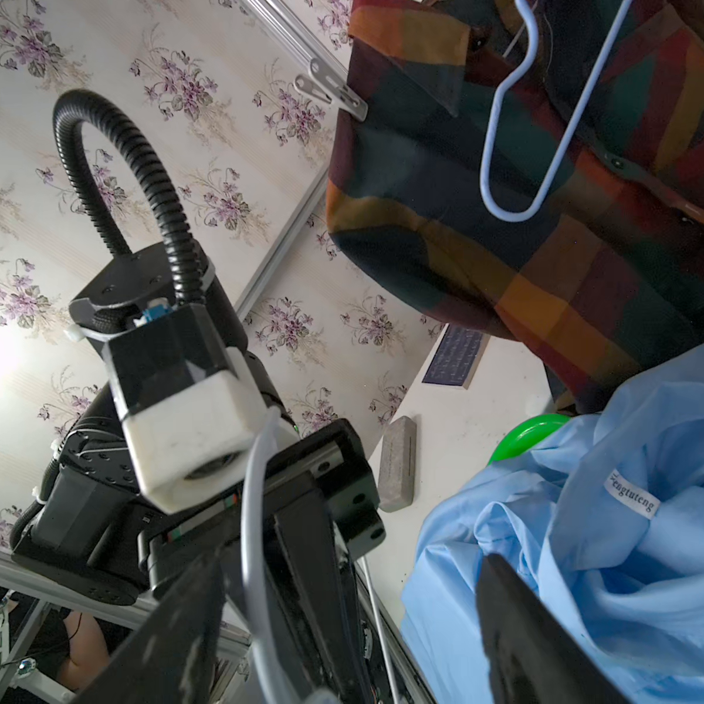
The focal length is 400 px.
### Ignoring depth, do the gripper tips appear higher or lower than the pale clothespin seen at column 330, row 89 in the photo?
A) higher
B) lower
B

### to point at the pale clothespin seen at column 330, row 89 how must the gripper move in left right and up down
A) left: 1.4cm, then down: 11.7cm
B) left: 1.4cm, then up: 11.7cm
B

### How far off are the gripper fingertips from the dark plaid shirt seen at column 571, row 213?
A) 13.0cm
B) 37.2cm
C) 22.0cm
B

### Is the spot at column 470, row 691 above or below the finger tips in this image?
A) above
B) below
B

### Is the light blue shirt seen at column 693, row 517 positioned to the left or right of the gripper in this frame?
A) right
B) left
A

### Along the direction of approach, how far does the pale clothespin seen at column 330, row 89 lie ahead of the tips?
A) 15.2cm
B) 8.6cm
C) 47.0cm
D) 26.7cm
D

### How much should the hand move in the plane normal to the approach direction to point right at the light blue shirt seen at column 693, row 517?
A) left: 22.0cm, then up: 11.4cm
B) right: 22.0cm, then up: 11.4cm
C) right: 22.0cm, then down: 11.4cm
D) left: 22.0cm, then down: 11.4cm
C

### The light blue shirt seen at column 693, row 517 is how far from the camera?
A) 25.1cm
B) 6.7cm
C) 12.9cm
A

